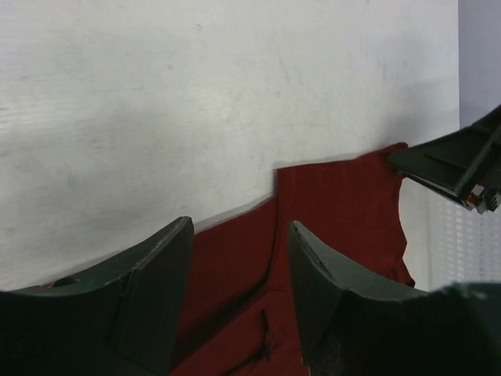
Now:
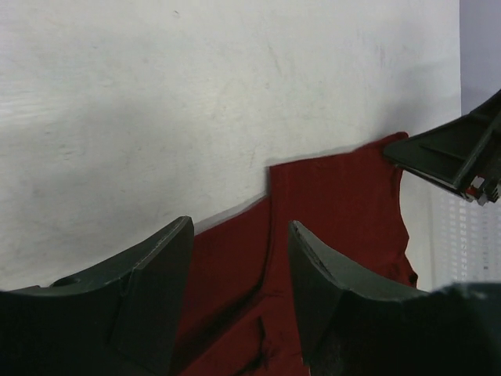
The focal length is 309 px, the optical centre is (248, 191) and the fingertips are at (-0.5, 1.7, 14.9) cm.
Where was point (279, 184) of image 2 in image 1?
[286, 185]
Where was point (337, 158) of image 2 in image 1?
[340, 164]
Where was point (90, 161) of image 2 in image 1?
[117, 156]
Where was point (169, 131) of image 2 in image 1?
[188, 132]
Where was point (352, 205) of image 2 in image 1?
[353, 209]
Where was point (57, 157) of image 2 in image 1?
[89, 151]
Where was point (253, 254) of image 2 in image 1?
[259, 251]
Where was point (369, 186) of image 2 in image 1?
[370, 191]
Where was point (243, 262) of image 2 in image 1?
[249, 258]
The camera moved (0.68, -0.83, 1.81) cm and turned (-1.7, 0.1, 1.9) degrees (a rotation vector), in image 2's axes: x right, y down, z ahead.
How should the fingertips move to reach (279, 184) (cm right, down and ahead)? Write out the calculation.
Match in image 1: (286, 185)
Lens distortion: small
With the camera's turn undone = (286, 185) rotated by (1.7, -0.1, -1.9) degrees = (285, 175)
Parallax in y = 175 - 184 = -9 px, too small to triangulate
Depth ≈ 25.3 cm
Right of the camera = (x - centre x) · depth / focal length = (279 - 248) · 25.3 / 309 = 2.5 cm
Down from the camera = (y - centre y) · depth / focal length = (184 - 191) · 25.3 / 309 = -0.6 cm
From the fingertips = (right, down, depth) - fingertips = (2.5, -0.6, 25.3) - (-0.5, 1.7, 14.9) = (3.0, -2.3, 10.4) cm
If I closed now, would that point be between the fingertips? no
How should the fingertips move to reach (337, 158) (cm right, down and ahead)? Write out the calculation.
Match in image 1: (340, 164)
Lens distortion: small
With the camera's turn undone = (340, 164) rotated by (1.7, -0.1, -1.9) degrees = (339, 152)
Parallax in y = 152 - 158 = -6 px, too small to triangulate
Depth ≈ 29.4 cm
Right of the camera = (x - centre x) · depth / focal length = (337 - 248) · 29.4 / 309 = 8.5 cm
Down from the camera = (y - centre y) · depth / focal length = (158 - 191) · 29.4 / 309 = -3.1 cm
From the fingertips = (right, down, depth) - fingertips = (8.5, -3.1, 29.4) - (-0.5, 1.7, 14.9) = (9.0, -4.8, 14.5) cm
If I closed now, would that point be between the fingertips? no
